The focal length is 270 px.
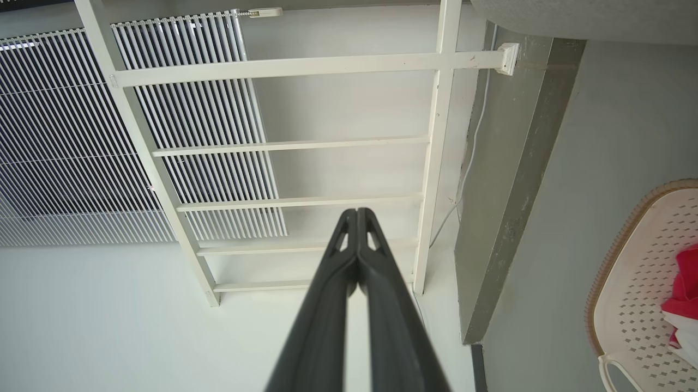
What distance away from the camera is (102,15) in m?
0.596

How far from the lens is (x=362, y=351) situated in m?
0.999

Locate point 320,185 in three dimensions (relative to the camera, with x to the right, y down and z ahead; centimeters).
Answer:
(-11.5, -3.7, 110.7)

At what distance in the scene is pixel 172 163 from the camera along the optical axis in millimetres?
875

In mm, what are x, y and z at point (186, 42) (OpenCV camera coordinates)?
(-439, -415, 703)

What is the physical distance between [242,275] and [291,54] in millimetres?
893

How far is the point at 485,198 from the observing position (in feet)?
2.685

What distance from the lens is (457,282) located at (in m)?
1.072

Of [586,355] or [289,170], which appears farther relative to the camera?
[289,170]

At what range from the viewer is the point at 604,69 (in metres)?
0.470

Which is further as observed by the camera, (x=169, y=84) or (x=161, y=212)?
(x=161, y=212)

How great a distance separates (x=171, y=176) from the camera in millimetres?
904

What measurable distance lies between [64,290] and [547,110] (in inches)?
76.35

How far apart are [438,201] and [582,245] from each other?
0.573 metres

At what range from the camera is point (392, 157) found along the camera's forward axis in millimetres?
1042

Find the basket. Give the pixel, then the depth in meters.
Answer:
(638, 261), 0.330 meters

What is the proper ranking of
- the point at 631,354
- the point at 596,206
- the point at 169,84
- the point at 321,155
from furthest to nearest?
the point at 321,155 > the point at 169,84 > the point at 596,206 > the point at 631,354

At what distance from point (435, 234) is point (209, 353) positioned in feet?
3.413
